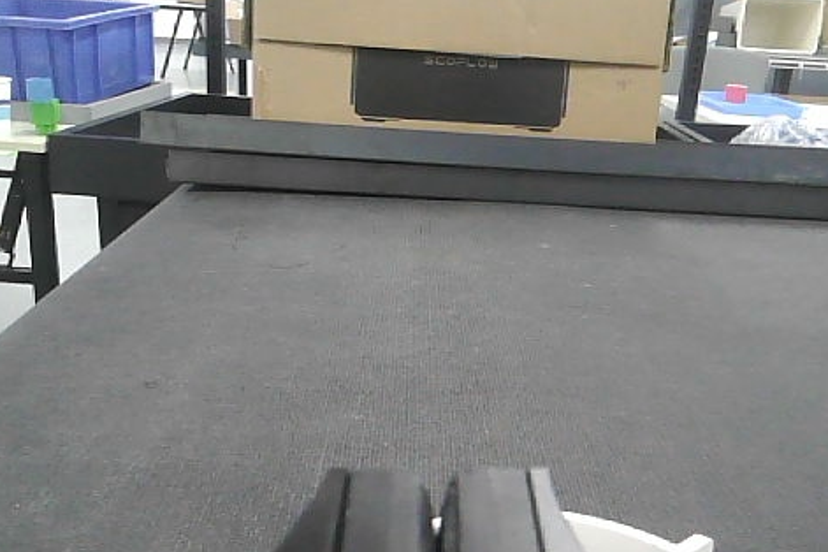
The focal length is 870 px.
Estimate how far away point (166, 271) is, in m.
0.716
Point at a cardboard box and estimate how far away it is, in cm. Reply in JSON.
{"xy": [459, 29], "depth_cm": 95.2}
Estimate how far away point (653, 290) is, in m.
0.725
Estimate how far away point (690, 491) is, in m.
0.432
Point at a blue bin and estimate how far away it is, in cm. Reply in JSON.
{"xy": [11, 44], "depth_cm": 147.0}
